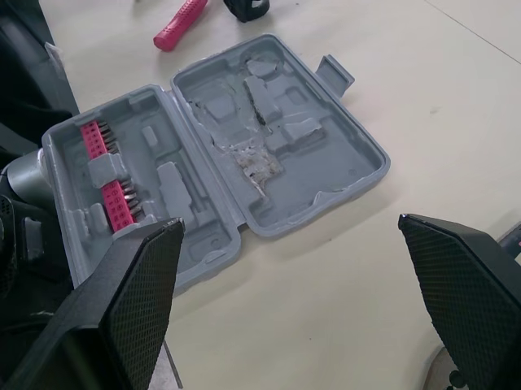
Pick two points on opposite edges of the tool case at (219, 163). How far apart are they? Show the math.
Physical size ~ 24.7 cm
Edge pixels: (63, 233), (344, 108)
Apparent size = sqrt((344 - 63)**2 + (233 - 108)**2) = 308 px
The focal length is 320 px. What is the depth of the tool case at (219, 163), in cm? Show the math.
Distance = focal length * physical size / apparent size = 320 * 24.7 / 308 = 25.7 cm
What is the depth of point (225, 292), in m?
0.230
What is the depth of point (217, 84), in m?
0.323
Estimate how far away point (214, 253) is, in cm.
22.1
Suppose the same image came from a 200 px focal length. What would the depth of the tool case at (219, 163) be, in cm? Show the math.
Distance = focal length * physical size / apparent size = 200 * 24.7 / 308 = 16.0 cm
